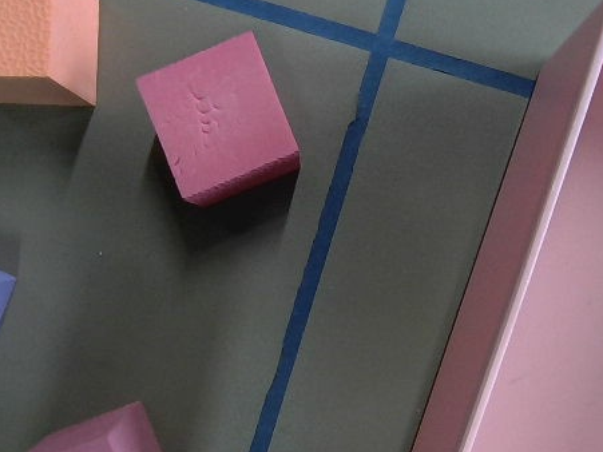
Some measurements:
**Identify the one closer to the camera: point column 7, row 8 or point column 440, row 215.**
Point column 7, row 8

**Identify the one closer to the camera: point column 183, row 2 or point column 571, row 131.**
Point column 571, row 131

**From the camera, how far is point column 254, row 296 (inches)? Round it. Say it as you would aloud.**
Fourteen inches

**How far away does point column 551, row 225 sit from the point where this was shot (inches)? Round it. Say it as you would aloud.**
Fourteen inches

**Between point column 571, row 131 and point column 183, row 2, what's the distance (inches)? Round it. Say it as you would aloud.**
Nine inches

